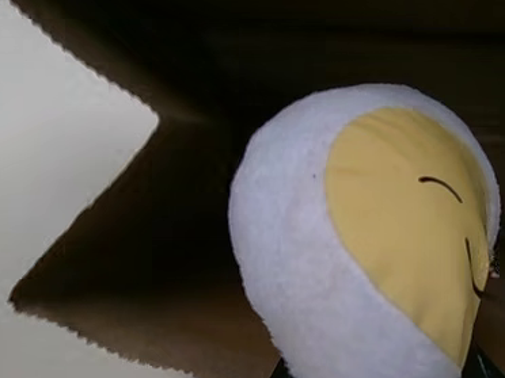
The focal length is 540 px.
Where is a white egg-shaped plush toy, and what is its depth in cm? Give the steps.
Position in the image: (367, 203)
Edge pixels: (250, 300), (469, 339)
Apparent size = sqrt((469 - 250)^2 + (339 - 300)^2) = 222 px
Real size: about 2.6 cm
Distance = focal length * real size / apparent size = 540 * 2.6 / 222 = 6.3 cm
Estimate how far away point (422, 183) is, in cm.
6.9
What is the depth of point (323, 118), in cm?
7.2
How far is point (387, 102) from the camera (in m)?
0.08
